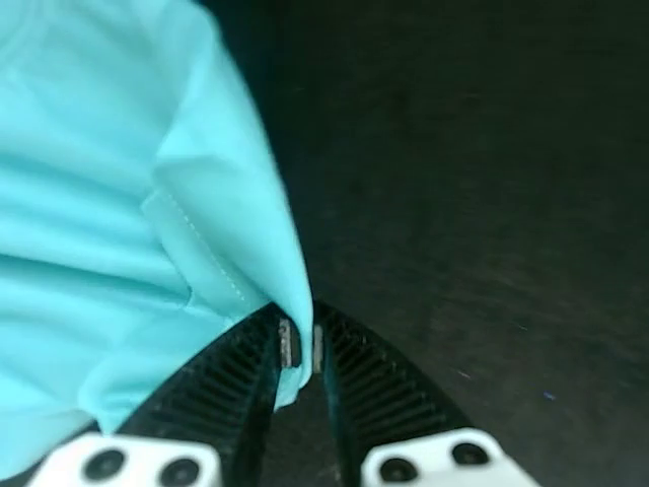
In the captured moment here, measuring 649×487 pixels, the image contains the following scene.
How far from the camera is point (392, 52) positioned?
0.484ft

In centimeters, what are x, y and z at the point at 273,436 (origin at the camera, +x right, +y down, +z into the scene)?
(-2.8, 8.1, 19.4)

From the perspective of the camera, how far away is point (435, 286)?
0.172m

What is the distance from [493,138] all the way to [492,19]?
0.120ft

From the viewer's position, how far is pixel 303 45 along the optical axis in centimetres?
14.7

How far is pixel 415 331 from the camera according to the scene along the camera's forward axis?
0.583ft

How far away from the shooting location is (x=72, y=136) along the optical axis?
0.141m

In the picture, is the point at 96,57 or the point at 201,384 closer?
the point at 201,384

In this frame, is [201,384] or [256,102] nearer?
[201,384]

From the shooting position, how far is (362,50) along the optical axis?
14.7 cm

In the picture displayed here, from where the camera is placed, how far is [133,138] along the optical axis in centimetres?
14.2

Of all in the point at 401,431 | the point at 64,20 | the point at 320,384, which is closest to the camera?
the point at 401,431

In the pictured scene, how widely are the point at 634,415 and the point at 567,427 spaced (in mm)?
27

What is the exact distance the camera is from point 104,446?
2.98 inches

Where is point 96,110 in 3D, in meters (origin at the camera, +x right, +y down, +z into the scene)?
(-0.075, -0.041, 0.141)

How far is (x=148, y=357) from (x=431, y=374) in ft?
0.349

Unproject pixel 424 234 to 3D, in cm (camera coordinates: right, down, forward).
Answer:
(3.0, -0.3, 16.6)

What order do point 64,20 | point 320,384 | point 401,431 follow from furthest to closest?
point 320,384 → point 64,20 → point 401,431

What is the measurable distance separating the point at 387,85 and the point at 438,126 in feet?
0.071

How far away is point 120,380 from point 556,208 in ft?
0.536

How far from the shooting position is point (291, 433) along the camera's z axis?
19.3 cm

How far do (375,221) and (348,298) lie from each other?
0.105 feet

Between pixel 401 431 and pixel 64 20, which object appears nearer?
pixel 401 431
